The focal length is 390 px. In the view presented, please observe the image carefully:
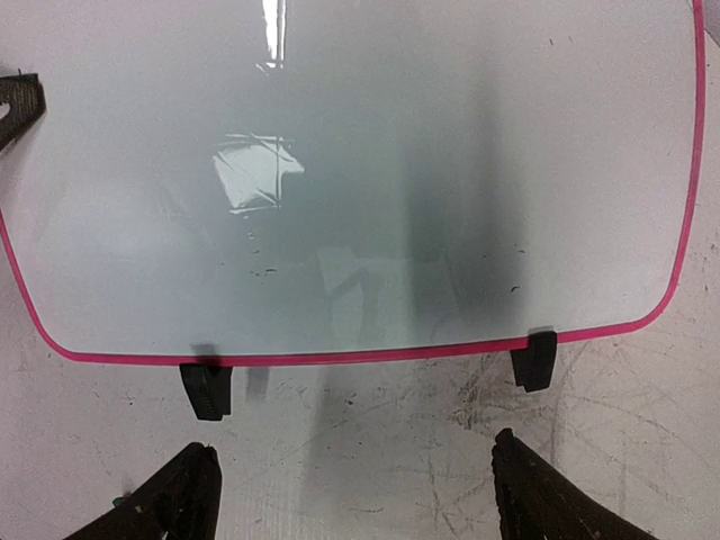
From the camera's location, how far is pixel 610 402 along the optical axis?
0.548 ft

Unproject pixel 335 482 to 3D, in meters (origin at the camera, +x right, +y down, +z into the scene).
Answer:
(-0.008, 0.112, 0.186)

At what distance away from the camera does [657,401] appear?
15.8 cm

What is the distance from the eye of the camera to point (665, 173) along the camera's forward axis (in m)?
0.125

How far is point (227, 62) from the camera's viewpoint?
0.381ft

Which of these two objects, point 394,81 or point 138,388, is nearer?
point 394,81

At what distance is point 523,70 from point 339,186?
0.259ft

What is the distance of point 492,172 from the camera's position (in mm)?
130

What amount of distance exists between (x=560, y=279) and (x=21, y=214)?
24.7 cm

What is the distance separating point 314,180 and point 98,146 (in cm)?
9.0

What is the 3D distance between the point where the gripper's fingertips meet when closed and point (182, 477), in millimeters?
45

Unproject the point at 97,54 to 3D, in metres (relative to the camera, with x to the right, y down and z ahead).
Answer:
(-0.099, -0.084, 0.112)

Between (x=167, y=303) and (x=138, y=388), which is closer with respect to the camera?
(x=167, y=303)

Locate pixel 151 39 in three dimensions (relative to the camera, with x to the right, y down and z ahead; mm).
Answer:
(-73, -85, 111)

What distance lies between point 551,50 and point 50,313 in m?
0.254

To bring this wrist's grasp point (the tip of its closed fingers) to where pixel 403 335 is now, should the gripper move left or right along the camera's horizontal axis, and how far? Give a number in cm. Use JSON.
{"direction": "right", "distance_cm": 1.9}

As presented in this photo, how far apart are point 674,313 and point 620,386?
6.0 cm

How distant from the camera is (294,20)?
4.35 inches

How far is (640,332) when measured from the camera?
177 mm

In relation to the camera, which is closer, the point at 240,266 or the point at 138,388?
the point at 240,266

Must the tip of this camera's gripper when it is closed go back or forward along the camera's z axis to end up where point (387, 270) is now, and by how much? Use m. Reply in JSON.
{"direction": "forward", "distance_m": 0.052}

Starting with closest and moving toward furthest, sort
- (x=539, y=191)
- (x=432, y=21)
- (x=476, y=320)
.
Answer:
(x=432, y=21), (x=539, y=191), (x=476, y=320)

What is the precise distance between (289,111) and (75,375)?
283 mm

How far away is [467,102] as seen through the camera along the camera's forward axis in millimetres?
121

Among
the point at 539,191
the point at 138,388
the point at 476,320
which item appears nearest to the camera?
the point at 539,191

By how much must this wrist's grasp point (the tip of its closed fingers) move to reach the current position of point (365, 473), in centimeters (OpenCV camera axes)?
(0.5, 5.4, 9.1)

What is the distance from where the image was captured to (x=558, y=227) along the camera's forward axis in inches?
5.39
